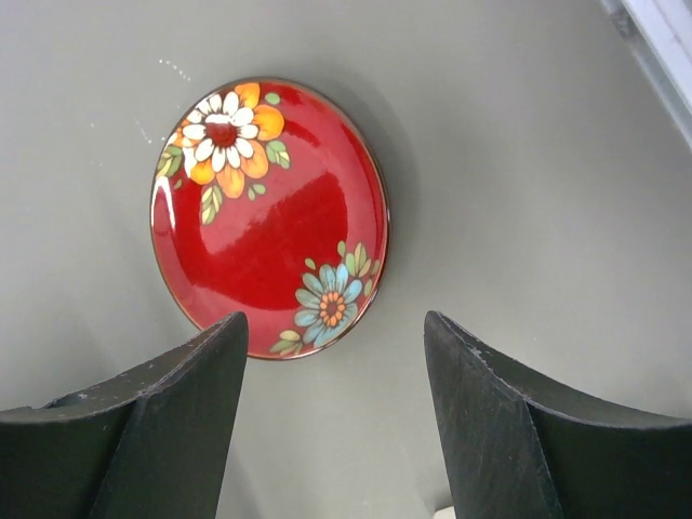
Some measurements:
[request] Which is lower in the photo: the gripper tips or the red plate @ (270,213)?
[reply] the gripper tips
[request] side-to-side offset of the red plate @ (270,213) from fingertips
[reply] 1.5 inches to the left
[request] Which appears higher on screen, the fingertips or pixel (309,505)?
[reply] the fingertips
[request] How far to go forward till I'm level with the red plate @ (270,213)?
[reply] roughly 3.9 inches
